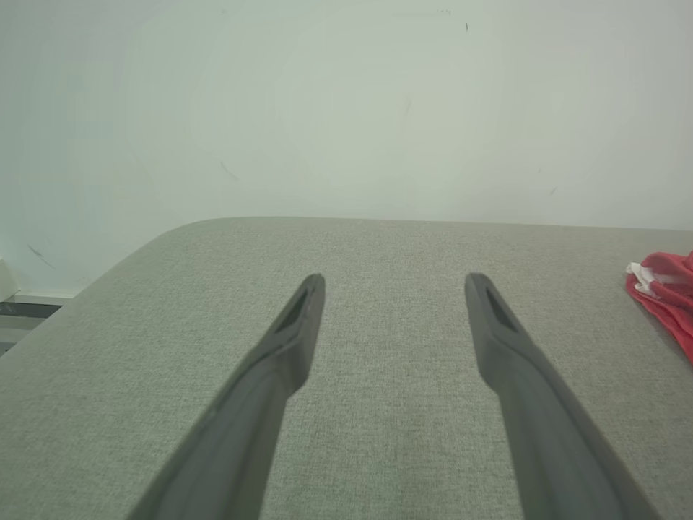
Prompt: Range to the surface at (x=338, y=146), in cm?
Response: about 62.1 cm

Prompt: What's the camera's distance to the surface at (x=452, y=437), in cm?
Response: about 19.2 cm

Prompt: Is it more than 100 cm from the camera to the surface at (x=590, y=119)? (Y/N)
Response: N

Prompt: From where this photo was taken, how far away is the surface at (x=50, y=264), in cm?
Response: about 82.5 cm

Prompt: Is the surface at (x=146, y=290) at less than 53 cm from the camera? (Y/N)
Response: Y

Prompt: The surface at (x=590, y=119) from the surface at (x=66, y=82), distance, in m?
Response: about 0.891 m

